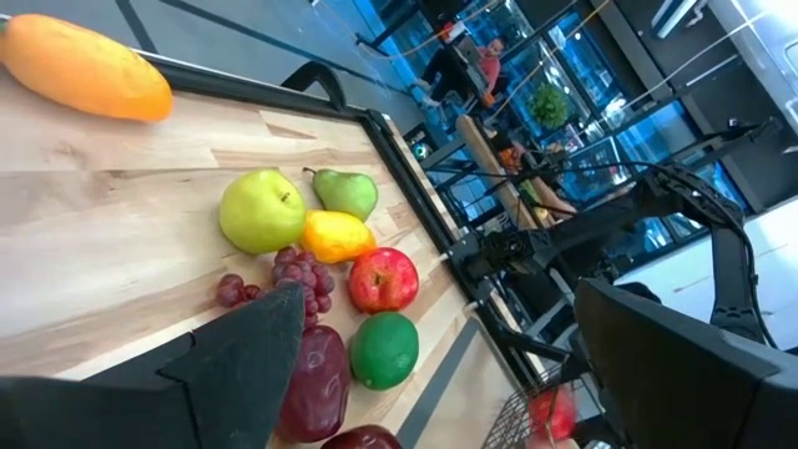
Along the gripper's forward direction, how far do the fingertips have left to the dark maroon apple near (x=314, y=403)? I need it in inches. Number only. 5.3
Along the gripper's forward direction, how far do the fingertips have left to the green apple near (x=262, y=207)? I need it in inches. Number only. 9.6
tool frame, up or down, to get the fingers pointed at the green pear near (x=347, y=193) down
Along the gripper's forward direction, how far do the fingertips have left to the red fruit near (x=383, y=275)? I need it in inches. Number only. 12.4
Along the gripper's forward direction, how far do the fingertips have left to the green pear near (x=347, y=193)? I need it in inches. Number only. 15.8
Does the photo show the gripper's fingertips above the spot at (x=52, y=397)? yes
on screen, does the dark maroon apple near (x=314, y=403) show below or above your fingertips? below
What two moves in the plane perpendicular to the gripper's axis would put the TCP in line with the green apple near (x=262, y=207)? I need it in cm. left 13.4; down 4.8
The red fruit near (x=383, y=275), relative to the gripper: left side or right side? left
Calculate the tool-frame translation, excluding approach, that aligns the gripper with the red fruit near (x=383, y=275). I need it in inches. left 1.3; down 5.9
